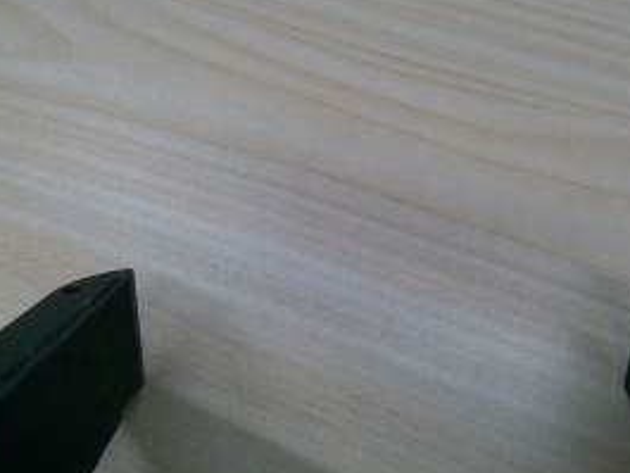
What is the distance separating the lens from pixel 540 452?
91 mm

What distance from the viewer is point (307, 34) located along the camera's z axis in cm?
14.4

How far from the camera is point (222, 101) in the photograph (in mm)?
133

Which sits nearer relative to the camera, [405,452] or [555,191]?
[405,452]

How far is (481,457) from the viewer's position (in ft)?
0.30

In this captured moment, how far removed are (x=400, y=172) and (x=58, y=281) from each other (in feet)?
0.26

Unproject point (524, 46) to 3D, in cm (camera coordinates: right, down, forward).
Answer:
(5.7, -5.1, 13.9)

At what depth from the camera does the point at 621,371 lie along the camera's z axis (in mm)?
97

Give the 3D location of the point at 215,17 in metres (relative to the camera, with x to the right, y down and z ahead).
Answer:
(-0.028, -0.061, 0.148)

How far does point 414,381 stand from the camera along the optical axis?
0.10 m

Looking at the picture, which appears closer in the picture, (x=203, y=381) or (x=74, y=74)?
(x=203, y=381)

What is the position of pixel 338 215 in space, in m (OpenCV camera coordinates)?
(0.005, -0.005, 0.116)

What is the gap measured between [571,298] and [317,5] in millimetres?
104

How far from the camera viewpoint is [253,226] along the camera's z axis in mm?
115

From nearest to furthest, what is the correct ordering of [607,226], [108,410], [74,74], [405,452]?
1. [108,410]
2. [405,452]
3. [607,226]
4. [74,74]

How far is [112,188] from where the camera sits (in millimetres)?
121

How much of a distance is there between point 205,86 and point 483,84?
0.07 meters

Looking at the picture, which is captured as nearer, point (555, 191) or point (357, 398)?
point (357, 398)

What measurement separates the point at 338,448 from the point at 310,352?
0.061 feet

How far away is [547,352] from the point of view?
9.9 cm

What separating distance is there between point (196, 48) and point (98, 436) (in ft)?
0.35

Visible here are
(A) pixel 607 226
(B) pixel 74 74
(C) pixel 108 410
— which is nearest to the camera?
(C) pixel 108 410

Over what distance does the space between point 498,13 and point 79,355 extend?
0.455 feet
